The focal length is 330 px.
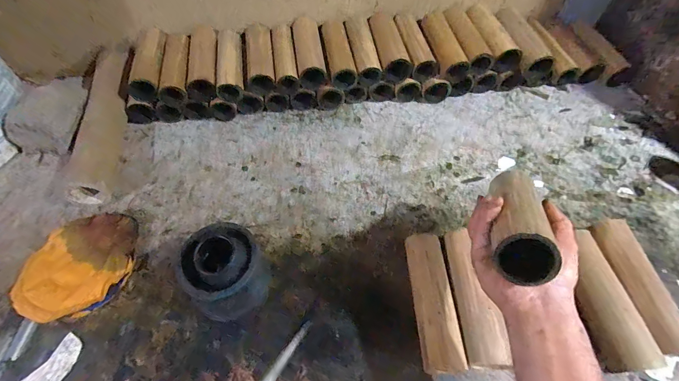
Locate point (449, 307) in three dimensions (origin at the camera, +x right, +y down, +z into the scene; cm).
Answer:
(13.9, 15.0, 43.8)

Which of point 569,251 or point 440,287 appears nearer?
point 569,251

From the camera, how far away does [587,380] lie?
0.921 feet

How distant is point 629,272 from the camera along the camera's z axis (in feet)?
1.513

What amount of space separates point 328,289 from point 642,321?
391 mm

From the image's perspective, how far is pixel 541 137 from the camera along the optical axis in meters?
0.662

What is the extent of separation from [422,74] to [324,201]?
32.9 cm

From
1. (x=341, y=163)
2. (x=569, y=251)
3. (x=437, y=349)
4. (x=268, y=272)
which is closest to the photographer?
(x=569, y=251)

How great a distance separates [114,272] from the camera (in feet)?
1.583

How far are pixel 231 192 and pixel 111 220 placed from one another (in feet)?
0.640

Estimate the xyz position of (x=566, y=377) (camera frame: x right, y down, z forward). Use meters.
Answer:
(0.183, 0.152, 0.283)

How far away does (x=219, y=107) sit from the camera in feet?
2.172

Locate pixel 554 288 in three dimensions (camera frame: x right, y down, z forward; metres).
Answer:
(0.190, 0.087, 0.308)

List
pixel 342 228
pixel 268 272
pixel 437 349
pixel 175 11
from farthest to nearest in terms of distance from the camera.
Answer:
pixel 175 11 > pixel 342 228 > pixel 268 272 > pixel 437 349

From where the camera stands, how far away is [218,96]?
2.047ft

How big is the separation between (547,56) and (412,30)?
0.265m

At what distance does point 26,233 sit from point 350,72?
650 mm

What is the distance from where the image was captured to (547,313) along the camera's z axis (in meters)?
0.301

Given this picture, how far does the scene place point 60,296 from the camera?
45.4cm

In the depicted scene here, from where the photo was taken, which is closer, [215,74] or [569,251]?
[569,251]

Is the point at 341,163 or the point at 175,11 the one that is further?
the point at 175,11

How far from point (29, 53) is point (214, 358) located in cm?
85.4

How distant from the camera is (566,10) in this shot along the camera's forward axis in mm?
797
